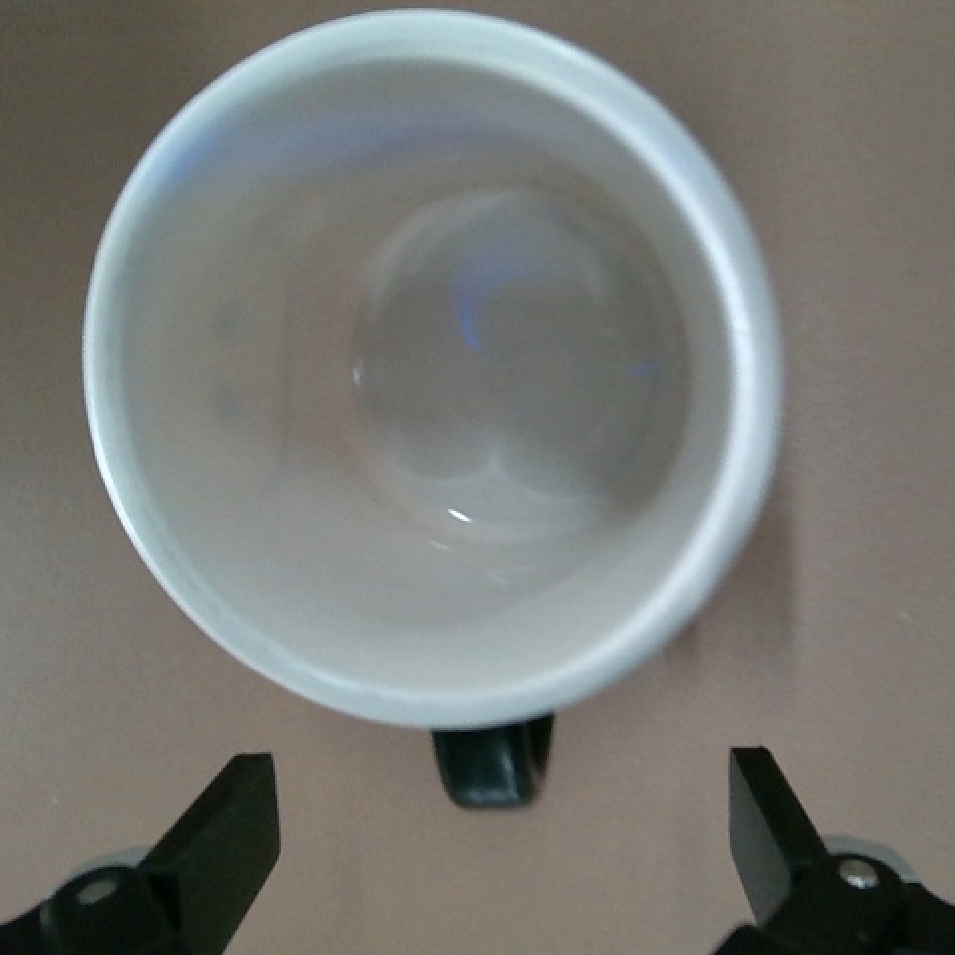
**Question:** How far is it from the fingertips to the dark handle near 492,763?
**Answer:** Distance is 0.026 metres.

